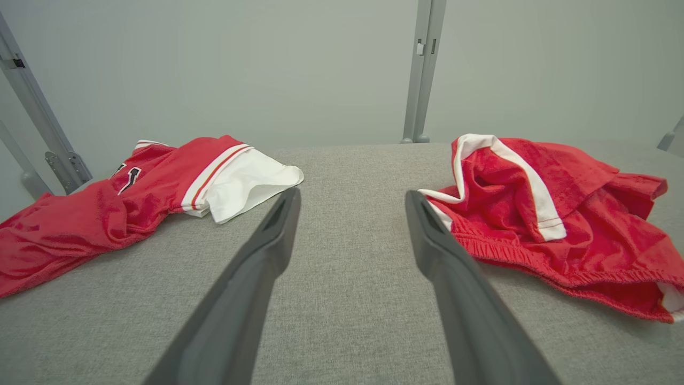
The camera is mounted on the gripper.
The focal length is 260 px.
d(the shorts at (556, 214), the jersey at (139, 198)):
37.7 cm
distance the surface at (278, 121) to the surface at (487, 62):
56.3 cm
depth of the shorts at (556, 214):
21.6 cm
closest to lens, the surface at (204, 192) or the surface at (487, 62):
The surface at (204, 192)
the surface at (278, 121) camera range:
69.1 cm
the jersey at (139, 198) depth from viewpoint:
24.4 cm
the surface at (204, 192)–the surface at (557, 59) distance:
88.9 cm
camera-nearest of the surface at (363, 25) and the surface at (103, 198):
The surface at (103, 198)
